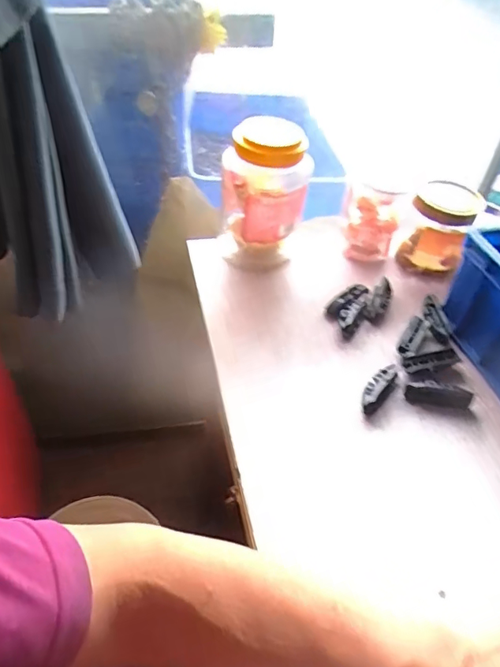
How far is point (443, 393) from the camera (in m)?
0.503
